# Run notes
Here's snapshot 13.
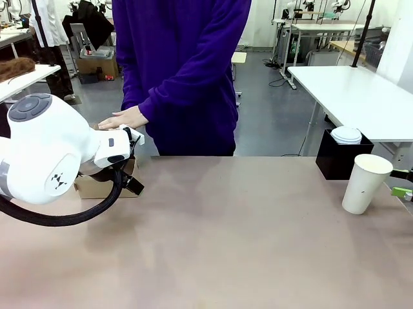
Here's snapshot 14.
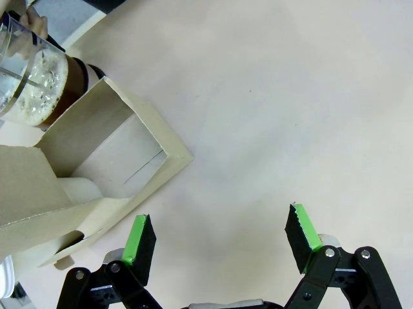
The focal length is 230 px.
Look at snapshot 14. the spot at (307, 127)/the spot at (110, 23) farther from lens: The spot at (110, 23)
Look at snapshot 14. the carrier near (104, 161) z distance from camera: 25.7 centimeters
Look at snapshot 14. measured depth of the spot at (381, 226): 20.7 centimeters
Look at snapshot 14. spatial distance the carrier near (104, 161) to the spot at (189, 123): 11.0 centimeters
